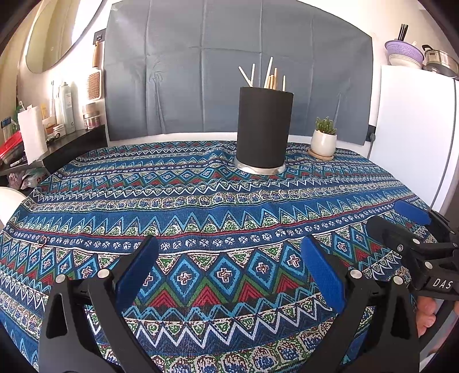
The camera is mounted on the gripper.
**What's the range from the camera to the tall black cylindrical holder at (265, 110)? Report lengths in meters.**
~0.290m

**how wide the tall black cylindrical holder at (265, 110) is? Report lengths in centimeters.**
~10.2cm

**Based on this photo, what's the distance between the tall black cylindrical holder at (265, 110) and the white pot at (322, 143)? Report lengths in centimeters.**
~25.2cm

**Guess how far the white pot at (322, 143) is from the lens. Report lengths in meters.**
~0.441m

